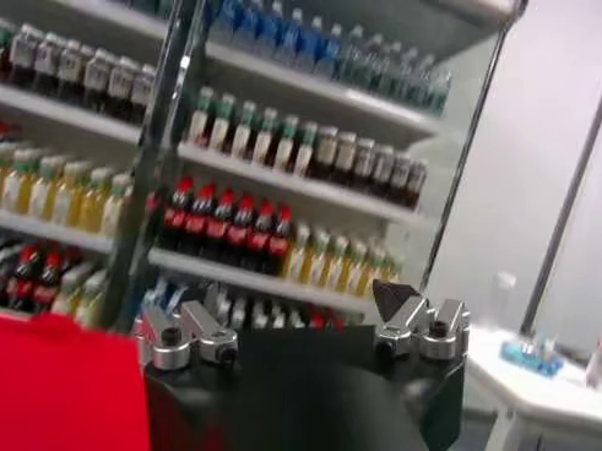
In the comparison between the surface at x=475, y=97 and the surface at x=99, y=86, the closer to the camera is the surface at x=99, y=86.
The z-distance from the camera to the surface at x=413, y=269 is 1.51 metres.
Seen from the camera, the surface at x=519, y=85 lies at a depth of 1.95 metres.
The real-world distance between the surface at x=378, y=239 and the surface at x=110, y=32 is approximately 1.08 metres.
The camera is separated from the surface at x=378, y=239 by 1.46 metres.
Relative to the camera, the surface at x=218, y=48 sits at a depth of 1.17 metres.
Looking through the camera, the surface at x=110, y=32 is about 1.22 metres away.
